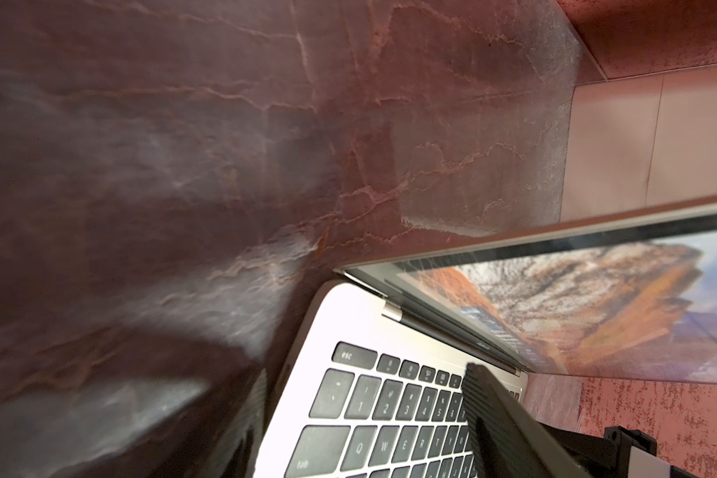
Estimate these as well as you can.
Along the gripper's pointing direction, how far is the fingertip plane from the laptop at pixel <645, 293> (m)? Roughly 0.018m ahead of the tips.
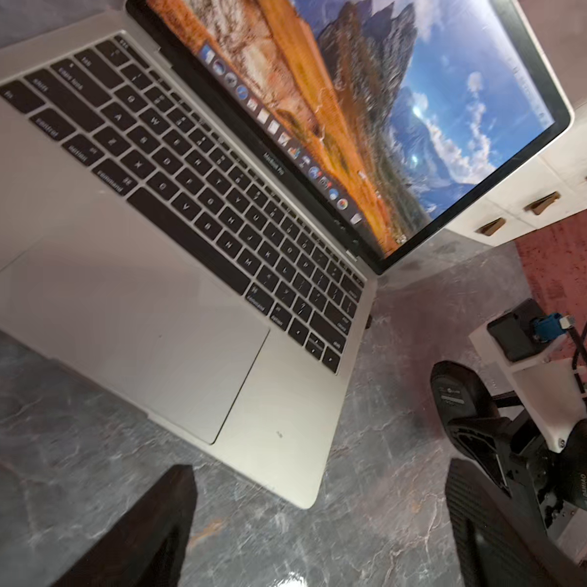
Along the gripper's pointing direction, how far is the fingertip plane from the laptop at pixel <160, 184> (m)? Roughly 0.171m ahead of the tips.
